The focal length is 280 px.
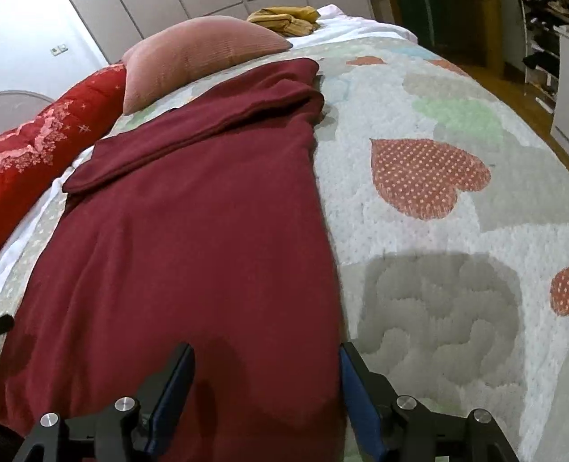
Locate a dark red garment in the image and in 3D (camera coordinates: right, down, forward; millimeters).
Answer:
[191, 230], at (-63, -1, 182)

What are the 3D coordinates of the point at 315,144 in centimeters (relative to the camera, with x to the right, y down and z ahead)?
(2.7, -7.3, 22.6)

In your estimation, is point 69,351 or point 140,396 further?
point 69,351

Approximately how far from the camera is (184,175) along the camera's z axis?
23.8cm

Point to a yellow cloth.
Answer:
[285, 20]

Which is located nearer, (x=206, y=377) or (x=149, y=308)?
(x=206, y=377)

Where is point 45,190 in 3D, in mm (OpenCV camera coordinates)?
(-556, -127, 473)

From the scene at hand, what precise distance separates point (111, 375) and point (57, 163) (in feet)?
2.085

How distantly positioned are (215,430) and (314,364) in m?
0.052

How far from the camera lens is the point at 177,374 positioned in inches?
3.23

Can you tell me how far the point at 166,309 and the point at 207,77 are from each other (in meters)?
0.564

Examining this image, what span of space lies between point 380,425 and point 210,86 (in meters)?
0.559

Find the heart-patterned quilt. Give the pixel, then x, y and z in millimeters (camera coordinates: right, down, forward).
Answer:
(460, 275), at (92, 19, 122)

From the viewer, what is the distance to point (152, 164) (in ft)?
0.949

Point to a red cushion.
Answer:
(26, 163)

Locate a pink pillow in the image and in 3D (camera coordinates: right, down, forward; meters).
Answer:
(196, 56), at (-0.181, -0.402, 0.510)

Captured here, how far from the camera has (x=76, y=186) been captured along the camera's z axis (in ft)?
0.993

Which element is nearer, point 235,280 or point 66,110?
point 235,280

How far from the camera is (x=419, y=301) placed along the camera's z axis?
12.1cm

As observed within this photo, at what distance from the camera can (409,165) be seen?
18.1 centimetres

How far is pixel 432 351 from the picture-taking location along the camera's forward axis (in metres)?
0.105

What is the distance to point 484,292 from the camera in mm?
113
